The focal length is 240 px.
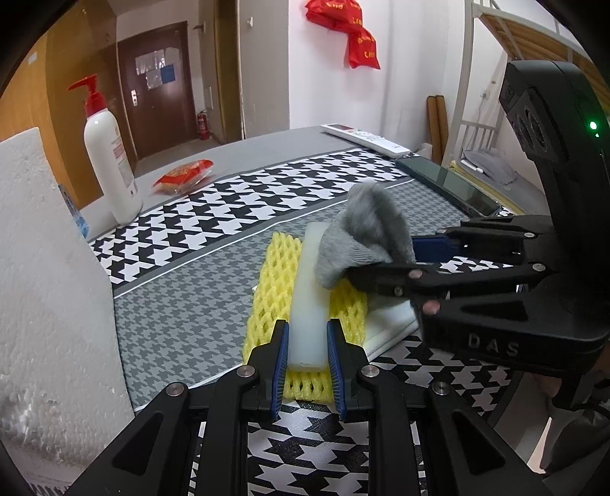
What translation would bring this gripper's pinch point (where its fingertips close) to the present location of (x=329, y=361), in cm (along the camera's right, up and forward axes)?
(1.1, -0.9, -3.0)

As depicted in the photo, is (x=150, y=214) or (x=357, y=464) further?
(x=150, y=214)

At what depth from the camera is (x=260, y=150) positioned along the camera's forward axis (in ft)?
1.159

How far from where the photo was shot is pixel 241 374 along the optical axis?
0.247 feet

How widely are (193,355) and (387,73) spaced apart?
1.834 m

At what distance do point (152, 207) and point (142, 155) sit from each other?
3.616 m

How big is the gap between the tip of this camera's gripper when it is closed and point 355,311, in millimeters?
30

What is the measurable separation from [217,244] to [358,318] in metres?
0.135

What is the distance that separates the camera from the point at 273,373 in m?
0.079

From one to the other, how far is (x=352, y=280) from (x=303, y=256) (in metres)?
0.036

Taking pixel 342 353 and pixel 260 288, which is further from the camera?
pixel 260 288

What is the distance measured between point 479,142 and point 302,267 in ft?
6.122

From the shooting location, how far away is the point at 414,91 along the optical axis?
1352mm

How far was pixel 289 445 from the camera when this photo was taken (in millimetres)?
95

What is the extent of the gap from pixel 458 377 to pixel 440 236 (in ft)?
0.304

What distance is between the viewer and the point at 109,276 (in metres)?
0.169

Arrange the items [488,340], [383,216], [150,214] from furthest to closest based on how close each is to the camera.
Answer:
1. [150,214]
2. [383,216]
3. [488,340]

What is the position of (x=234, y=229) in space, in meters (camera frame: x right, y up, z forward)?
(-0.068, 0.033, 0.211)

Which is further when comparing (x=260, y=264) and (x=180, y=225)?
(x=180, y=225)

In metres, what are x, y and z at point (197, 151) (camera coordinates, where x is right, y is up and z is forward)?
(-1.393, 1.450, 2.517)

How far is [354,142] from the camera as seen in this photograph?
383 mm

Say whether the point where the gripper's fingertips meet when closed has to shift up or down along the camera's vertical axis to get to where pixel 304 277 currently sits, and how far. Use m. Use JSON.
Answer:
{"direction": "up", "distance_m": 0.028}

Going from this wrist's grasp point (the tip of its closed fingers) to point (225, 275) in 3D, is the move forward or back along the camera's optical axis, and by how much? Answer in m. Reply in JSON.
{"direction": "forward", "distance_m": 0.042}

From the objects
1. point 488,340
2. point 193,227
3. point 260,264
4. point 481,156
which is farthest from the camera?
point 481,156

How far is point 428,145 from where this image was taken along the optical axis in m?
1.687

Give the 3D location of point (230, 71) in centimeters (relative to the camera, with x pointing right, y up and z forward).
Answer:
(-79.0, 201.0, 171.6)

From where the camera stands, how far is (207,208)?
237 millimetres
